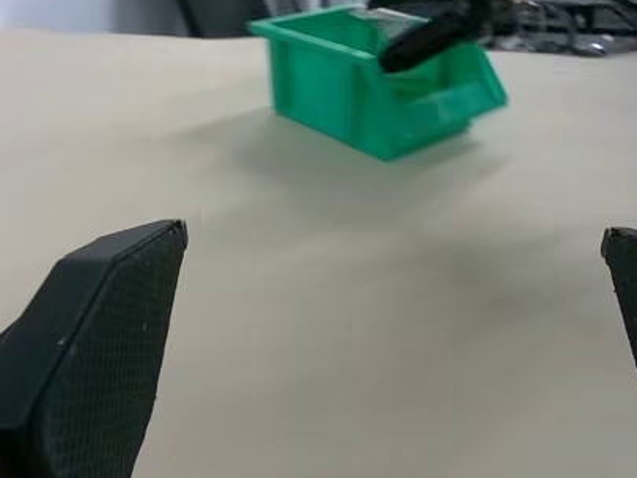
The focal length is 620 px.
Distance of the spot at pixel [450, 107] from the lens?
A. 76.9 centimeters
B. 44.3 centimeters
B
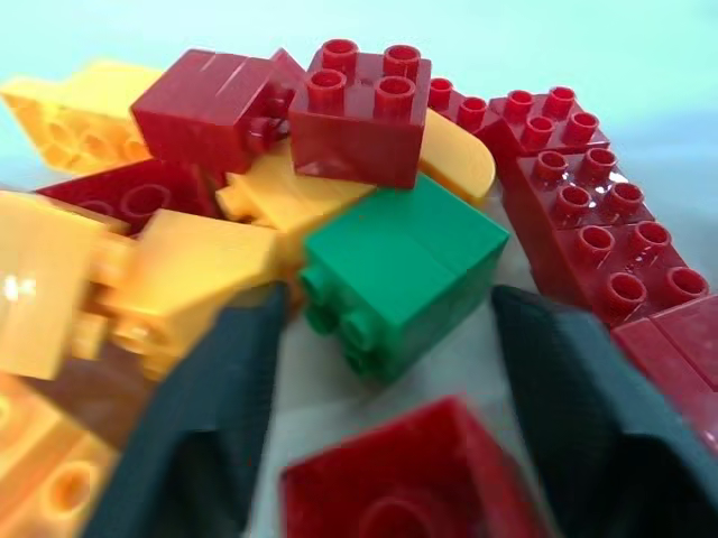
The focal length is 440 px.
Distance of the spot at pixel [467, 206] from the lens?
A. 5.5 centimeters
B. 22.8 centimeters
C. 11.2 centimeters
C
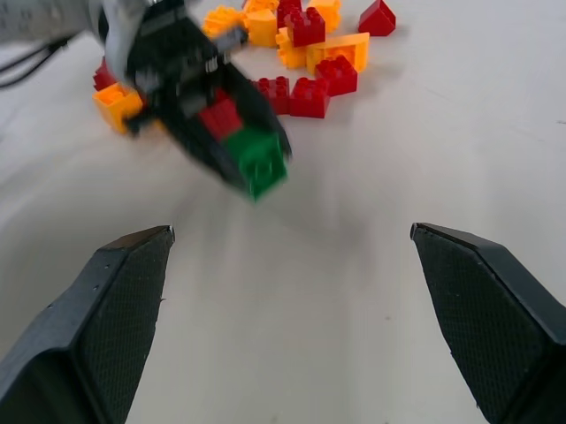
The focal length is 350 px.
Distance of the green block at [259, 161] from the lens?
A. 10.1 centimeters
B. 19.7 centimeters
B
